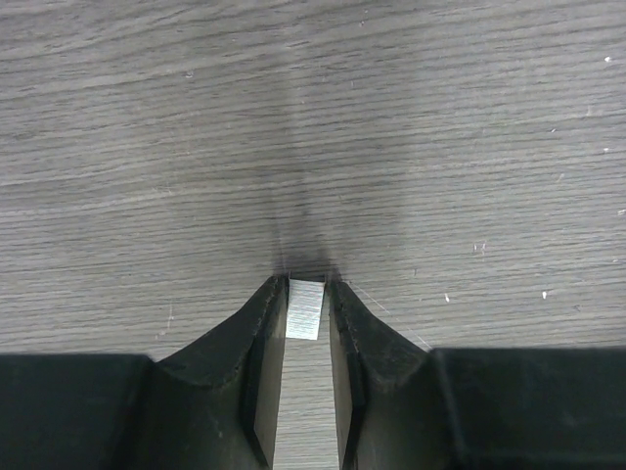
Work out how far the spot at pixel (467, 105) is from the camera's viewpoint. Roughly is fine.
about 12 cm
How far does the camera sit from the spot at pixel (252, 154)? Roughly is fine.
about 13 cm
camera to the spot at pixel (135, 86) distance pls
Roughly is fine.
about 12 cm
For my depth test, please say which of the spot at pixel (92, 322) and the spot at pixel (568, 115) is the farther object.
the spot at pixel (92, 322)
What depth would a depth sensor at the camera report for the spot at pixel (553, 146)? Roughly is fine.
about 12 cm
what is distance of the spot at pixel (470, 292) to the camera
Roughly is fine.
about 15 cm
